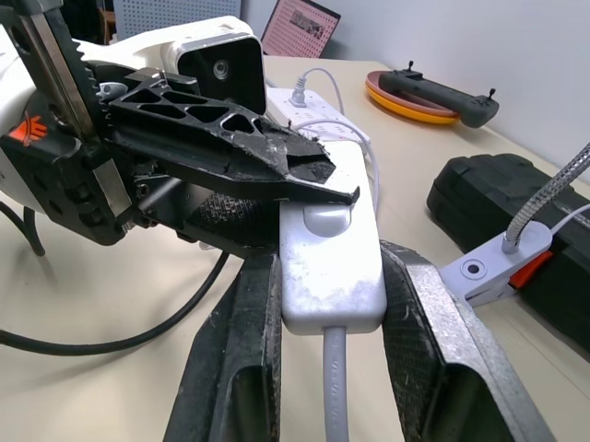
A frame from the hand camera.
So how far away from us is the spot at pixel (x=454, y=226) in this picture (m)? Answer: 0.373 m
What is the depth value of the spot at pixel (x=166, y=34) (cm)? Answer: 15.0 cm
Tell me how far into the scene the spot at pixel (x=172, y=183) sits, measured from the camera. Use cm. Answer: 12.7 cm
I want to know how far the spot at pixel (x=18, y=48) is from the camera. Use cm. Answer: 9.3 cm
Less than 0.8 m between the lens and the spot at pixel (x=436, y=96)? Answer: Yes
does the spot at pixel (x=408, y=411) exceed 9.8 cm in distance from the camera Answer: No
